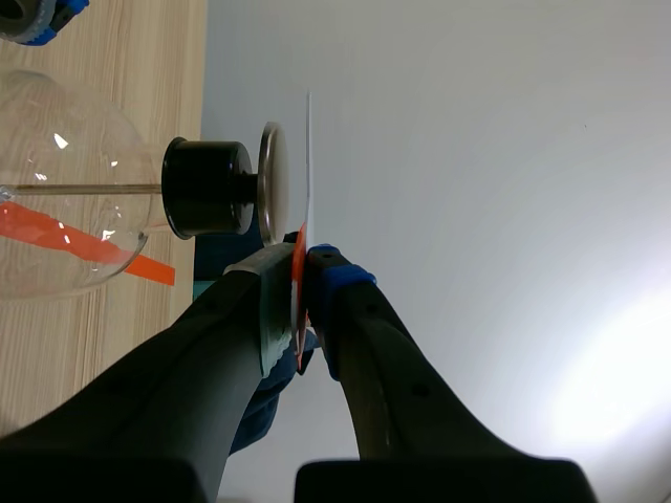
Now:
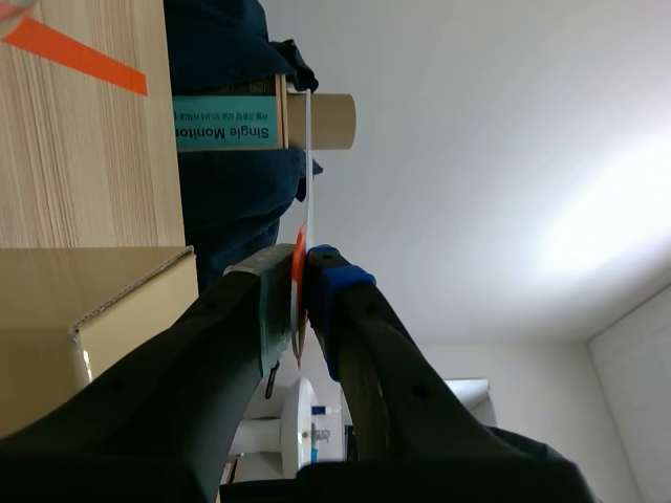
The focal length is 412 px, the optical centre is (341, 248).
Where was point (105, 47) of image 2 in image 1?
[148, 252]
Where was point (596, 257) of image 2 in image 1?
[613, 423]
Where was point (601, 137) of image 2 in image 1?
[586, 302]
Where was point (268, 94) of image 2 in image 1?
hidden
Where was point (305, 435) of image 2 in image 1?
out of view
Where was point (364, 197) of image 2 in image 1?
hidden
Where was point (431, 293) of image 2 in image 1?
hidden
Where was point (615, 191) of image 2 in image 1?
[614, 353]
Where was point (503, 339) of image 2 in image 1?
out of view
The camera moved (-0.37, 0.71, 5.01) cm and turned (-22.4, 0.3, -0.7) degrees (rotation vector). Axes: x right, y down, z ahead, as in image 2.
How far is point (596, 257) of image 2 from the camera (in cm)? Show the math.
In image 1: (613, 423)
Lens distortion: small
With the camera's turn undone = (613, 423) rotated by (22.4, -0.3, 0.7) degrees = (587, 255)
Shift in x = 587 - 596 = -9 px, too small to triangulate
Depth ≈ 166.8 cm
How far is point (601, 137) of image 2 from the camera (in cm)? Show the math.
In image 1: (586, 302)
Lens distortion: small
With the camera's turn undone = (586, 302) rotated by (22.4, -0.3, 0.7) degrees = (589, 141)
Shift in x = 589 - 601 = -12 px
Pixels from centre = 589 - 341 = 248 px
Depth = (focal length * move right - pixels from centre * move ahead) / shift = (412 * (-0.37) - 248 * 5.01) / (-12) = (-152.44 - 1242.48) / (-12) = -1394.92 / (-12) = 116.2 cm
